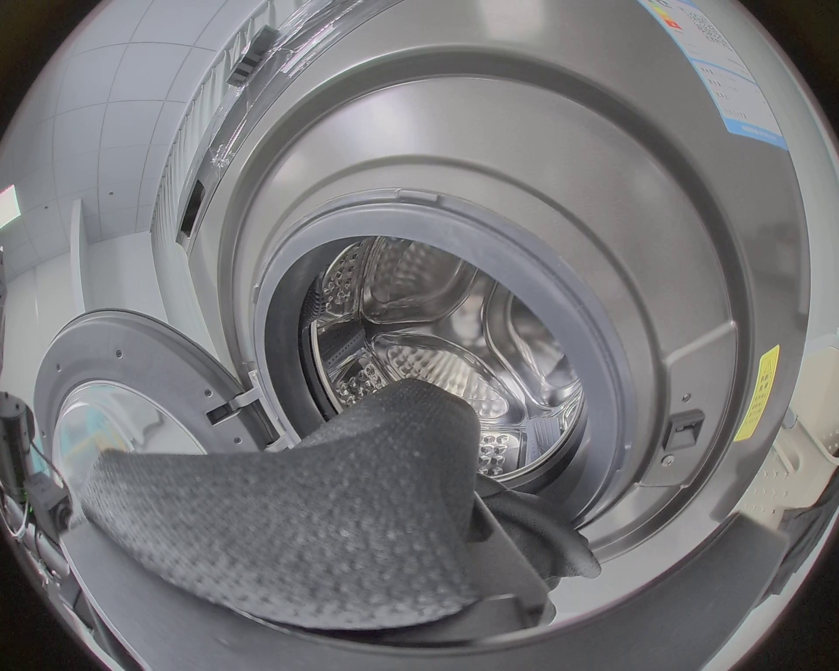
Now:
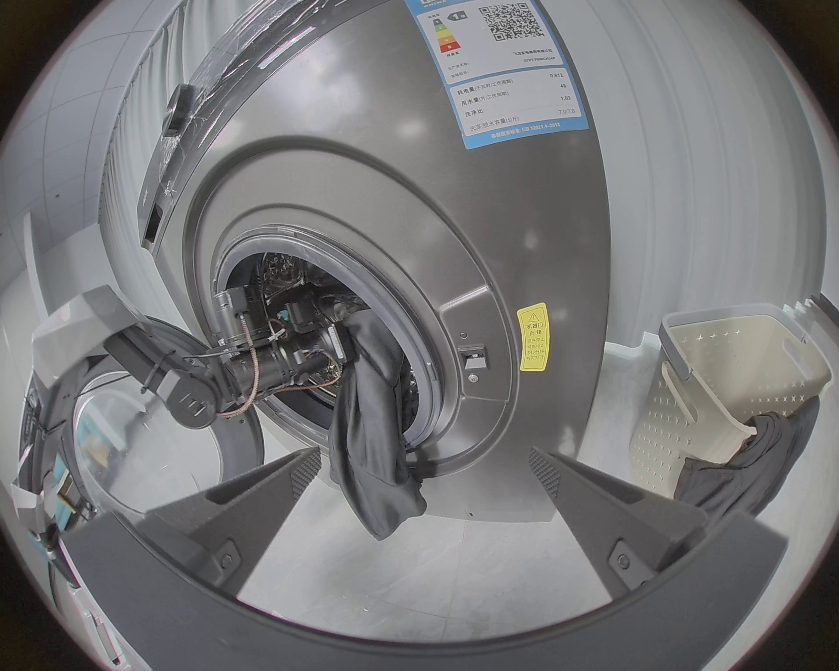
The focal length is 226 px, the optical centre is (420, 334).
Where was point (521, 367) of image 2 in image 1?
[735, 436]
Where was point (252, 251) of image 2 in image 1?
[332, 236]
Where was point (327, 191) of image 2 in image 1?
[520, 136]
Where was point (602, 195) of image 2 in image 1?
moved
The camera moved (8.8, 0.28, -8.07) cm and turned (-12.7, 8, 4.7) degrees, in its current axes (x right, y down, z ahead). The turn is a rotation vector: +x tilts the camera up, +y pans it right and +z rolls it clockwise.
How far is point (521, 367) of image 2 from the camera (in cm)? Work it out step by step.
Match in image 1: (735, 436)
Lens distortion: too large to triangulate
Depth by eye ≈ 16.2 cm
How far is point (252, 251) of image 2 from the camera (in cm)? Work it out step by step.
Match in image 1: (332, 236)
Lens distortion: too large to triangulate
Depth by eye ≈ 17.7 cm
